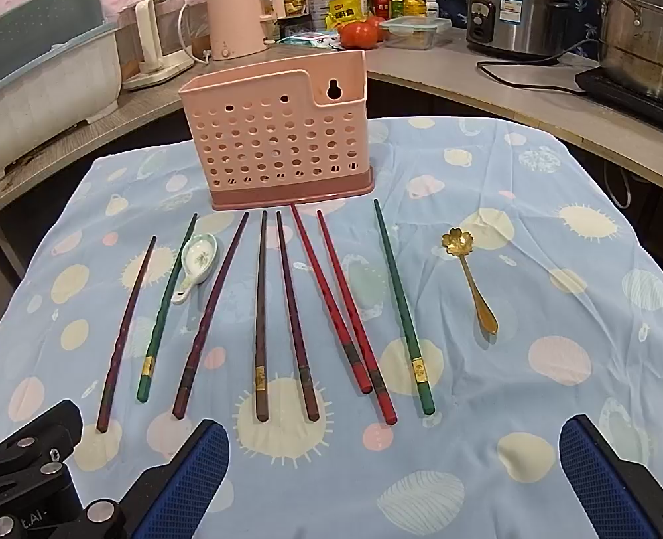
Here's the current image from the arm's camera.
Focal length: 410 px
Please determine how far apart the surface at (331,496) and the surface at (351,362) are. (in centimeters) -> Roughly 9.6 cm
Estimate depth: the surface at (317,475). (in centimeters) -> Roughly 22.0 cm
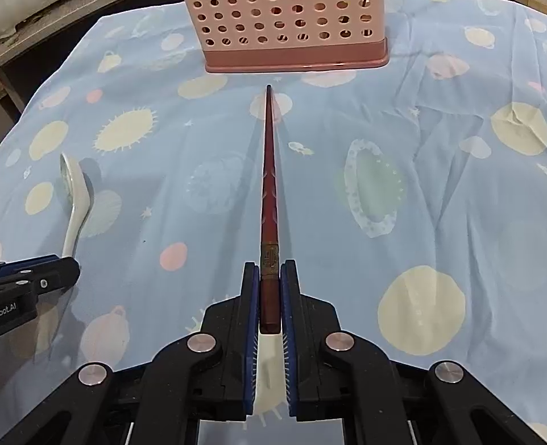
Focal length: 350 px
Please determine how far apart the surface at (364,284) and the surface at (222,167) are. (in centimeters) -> Roughly 13.0 cm
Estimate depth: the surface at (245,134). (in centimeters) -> Roughly 26.3 cm
